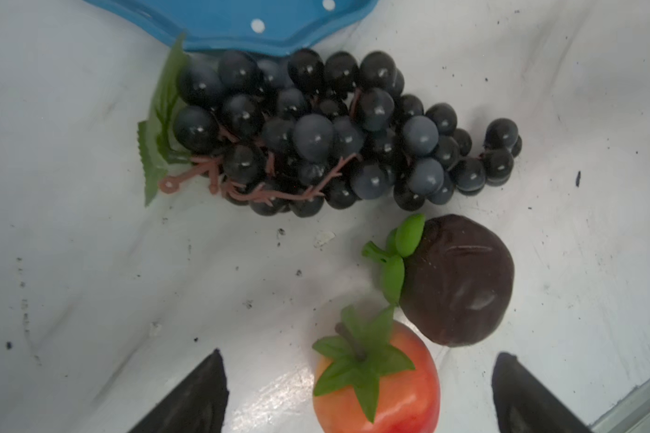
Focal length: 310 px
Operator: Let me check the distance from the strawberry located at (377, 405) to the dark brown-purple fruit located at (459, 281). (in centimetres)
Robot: 5.9
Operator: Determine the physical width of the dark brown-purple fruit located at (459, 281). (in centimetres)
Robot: 4.8
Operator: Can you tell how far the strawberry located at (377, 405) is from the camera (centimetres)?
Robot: 12.7
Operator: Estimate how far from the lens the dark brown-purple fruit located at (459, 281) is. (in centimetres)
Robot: 13.6
